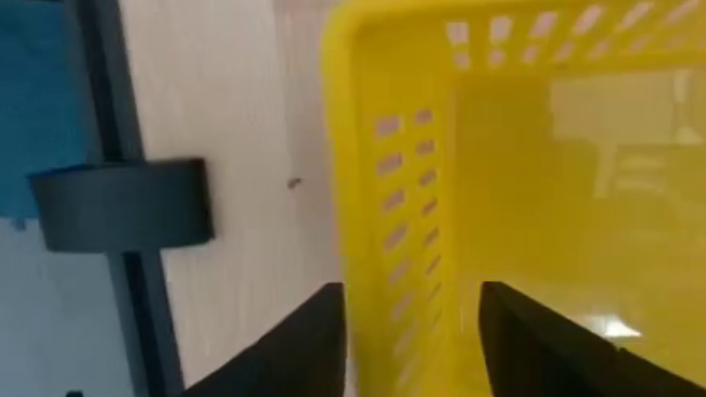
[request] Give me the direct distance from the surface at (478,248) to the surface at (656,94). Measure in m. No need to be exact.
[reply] Approx. 0.06 metres.
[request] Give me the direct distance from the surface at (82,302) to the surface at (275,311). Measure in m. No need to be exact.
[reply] Approx. 0.97 metres.
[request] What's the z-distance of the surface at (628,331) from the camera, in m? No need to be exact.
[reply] Approx. 0.14 metres.
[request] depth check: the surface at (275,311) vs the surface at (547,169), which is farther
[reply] The surface at (275,311).
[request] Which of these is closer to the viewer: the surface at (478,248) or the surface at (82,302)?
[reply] The surface at (478,248).
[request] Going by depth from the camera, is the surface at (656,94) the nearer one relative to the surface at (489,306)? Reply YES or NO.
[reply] NO.
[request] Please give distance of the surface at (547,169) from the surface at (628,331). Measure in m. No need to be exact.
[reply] Approx. 0.05 metres.
